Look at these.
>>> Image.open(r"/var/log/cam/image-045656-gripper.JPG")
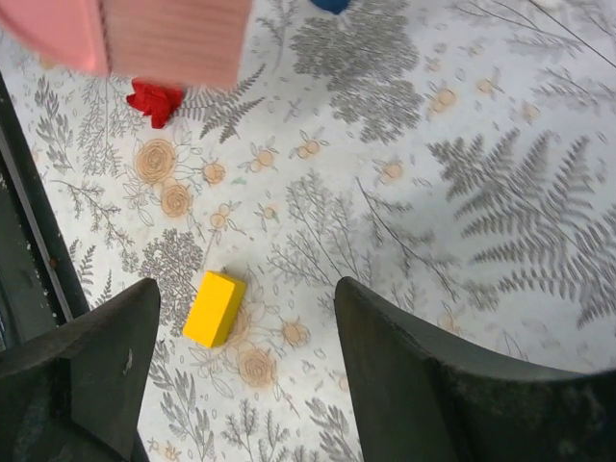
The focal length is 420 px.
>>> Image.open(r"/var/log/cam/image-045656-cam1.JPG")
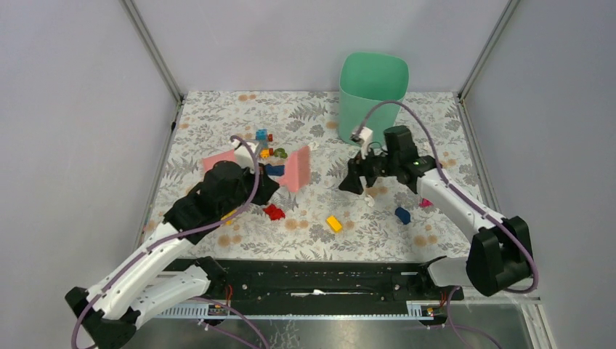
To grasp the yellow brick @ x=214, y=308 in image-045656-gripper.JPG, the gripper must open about 3.4 cm.
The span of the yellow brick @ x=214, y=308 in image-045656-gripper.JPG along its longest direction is 5.3 cm.
